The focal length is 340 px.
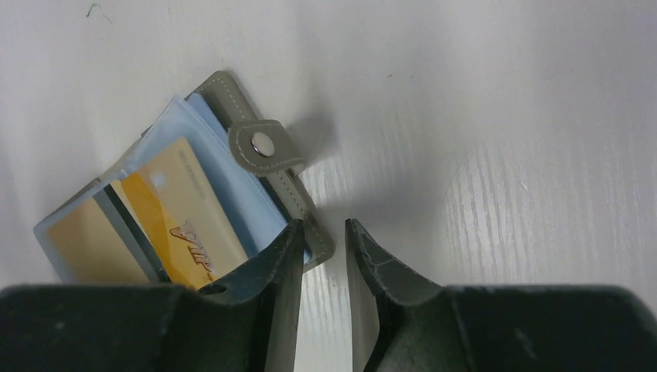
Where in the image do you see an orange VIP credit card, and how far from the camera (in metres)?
[182, 225], 0.165 metres

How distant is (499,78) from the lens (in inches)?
5.12

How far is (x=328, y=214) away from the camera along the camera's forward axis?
156mm

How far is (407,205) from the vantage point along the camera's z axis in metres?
0.146

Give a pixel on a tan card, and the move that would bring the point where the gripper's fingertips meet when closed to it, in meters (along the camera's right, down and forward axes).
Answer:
[85, 244], offset (-0.133, 0.015, 0.035)

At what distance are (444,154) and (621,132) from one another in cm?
6.2

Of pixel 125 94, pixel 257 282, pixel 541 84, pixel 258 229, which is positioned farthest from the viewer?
pixel 125 94

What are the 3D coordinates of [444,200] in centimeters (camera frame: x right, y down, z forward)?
(5.0, 0.6, 14.1)

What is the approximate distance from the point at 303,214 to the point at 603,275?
0.401ft

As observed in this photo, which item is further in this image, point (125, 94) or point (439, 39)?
point (125, 94)

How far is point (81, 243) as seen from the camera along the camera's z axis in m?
0.185

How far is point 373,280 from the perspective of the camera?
3.10 inches

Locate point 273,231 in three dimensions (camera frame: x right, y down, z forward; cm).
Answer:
(-2.5, 2.0, 15.5)

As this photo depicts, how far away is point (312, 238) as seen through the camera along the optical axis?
0.158m

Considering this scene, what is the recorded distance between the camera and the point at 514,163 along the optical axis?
0.132m

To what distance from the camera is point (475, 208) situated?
13.8cm

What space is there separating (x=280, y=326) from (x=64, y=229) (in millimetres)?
175

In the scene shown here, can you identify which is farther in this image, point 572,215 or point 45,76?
point 45,76

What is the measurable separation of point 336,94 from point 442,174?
0.058m
